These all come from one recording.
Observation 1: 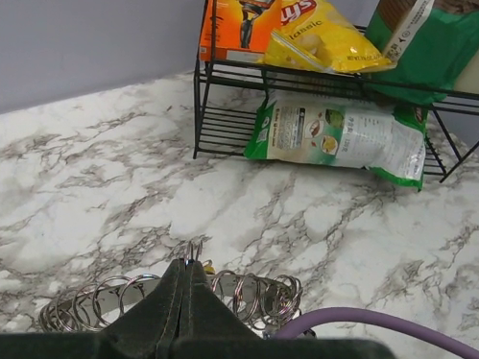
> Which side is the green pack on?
Right
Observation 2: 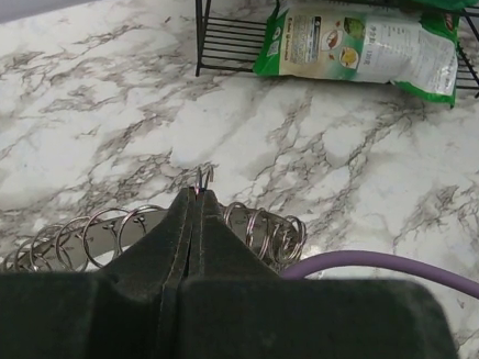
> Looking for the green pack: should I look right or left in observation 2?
Right
